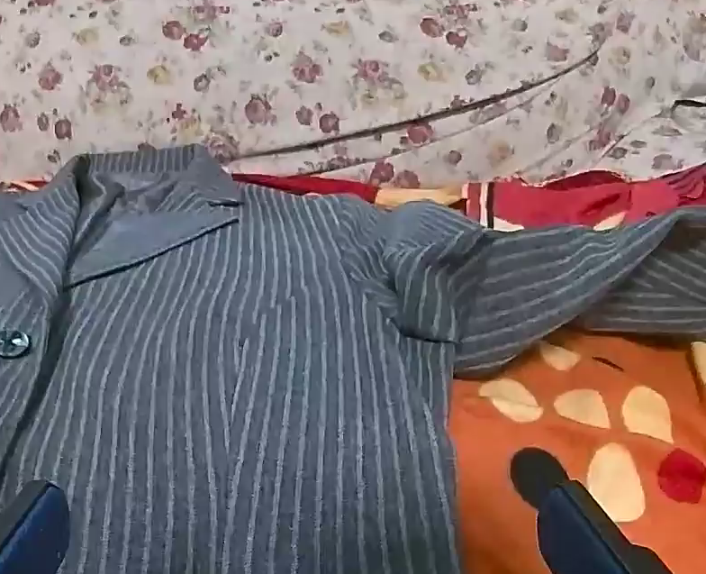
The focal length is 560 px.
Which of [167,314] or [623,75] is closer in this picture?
[167,314]

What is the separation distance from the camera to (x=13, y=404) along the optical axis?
208 millimetres

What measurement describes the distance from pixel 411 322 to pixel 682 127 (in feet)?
1.50

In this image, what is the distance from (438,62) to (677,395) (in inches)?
14.94

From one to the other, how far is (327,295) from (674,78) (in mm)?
520

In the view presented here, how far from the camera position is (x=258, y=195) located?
1.457 ft

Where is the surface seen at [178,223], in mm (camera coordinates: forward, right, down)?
(385, -124, -47)

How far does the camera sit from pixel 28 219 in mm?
387

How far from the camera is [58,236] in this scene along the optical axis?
13.53 inches

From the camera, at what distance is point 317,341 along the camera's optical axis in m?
0.27

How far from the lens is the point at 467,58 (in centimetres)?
51.6

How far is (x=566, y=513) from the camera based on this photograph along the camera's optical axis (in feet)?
0.31

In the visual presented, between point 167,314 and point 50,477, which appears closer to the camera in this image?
point 50,477

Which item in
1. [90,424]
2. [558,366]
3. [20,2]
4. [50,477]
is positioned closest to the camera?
[50,477]

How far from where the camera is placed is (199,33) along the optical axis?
493 mm

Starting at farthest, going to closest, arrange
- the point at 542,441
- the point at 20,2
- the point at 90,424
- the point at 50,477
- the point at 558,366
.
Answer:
the point at 20,2
the point at 558,366
the point at 542,441
the point at 90,424
the point at 50,477

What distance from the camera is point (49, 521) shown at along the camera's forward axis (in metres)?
0.09

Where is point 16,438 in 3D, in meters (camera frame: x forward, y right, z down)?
(0.194, -0.138, 0.061)

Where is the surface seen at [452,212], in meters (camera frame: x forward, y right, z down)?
(0.339, 0.062, -0.046)

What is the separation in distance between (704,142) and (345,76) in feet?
1.22

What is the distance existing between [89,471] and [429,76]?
45.9cm

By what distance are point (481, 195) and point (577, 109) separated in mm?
185

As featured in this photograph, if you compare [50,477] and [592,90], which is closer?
[50,477]
